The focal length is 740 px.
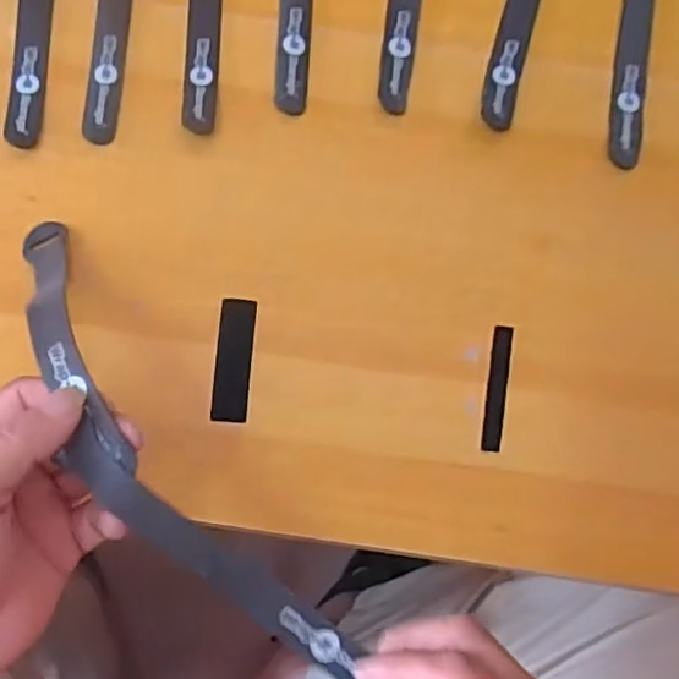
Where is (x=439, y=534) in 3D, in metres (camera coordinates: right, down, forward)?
(0.052, 0.105, 0.399)

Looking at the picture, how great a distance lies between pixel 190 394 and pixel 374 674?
175mm

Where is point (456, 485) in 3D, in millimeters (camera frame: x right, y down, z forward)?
(61, 81, 410)

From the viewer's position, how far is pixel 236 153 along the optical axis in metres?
0.45

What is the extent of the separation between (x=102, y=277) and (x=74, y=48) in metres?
0.14

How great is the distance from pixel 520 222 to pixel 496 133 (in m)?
0.05

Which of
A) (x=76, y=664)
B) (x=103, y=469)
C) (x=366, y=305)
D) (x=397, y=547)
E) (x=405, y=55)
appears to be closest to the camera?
(x=103, y=469)

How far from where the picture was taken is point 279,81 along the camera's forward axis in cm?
46.8

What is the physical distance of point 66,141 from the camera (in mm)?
429

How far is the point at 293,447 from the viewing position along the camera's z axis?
1.318 ft

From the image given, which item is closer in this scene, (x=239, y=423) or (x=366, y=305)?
(x=239, y=423)

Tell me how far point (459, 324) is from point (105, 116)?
231 millimetres

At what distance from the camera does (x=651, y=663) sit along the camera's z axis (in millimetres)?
439

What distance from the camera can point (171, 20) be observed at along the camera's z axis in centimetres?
47.1

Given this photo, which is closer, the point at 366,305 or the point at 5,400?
the point at 5,400

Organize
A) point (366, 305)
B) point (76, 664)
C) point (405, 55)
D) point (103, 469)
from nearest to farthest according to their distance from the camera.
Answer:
1. point (103, 469)
2. point (366, 305)
3. point (405, 55)
4. point (76, 664)

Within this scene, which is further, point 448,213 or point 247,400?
point 448,213

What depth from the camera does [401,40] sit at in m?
0.49

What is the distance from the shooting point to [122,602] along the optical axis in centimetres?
77.7

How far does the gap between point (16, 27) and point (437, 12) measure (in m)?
0.24

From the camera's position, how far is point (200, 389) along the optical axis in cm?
39.5

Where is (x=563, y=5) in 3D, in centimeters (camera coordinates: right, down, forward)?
(12.1, -18.5, 52.5)

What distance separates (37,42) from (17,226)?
0.371 feet
